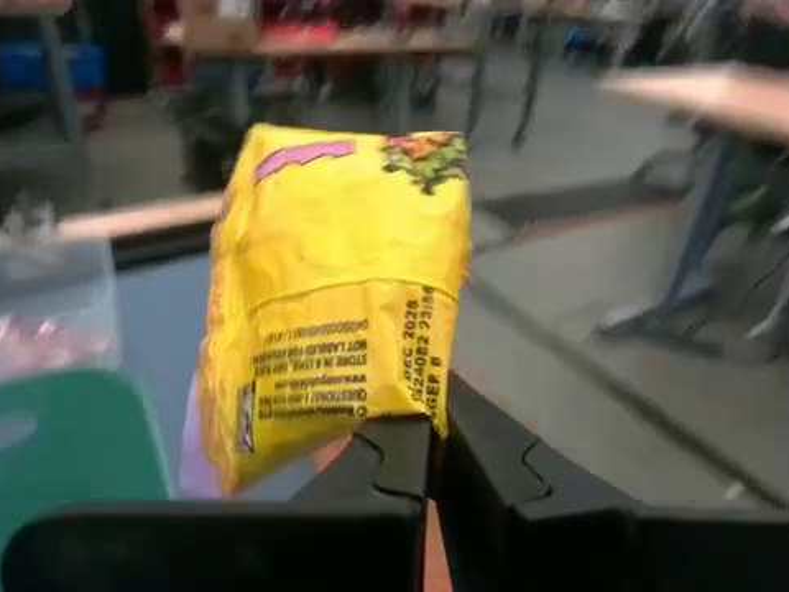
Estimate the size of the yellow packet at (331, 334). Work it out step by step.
Physical size ≈ 5.9 cm
Edge pixels: (321, 445), (351, 134)
Size in pixels = √((351 − 321)² + (445 − 134)²) = 312 px
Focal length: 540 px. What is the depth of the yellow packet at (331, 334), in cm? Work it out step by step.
Depth = focal length × physical size / size in pixels = 540 × 5.9 / 312 = 10.2 cm
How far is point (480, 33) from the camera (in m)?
3.28
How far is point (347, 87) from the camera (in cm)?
445.2
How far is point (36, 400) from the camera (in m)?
0.31
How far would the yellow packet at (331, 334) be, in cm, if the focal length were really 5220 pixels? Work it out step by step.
Depth = focal length × physical size / size in pixels = 5220 × 5.9 / 312 = 98.7 cm
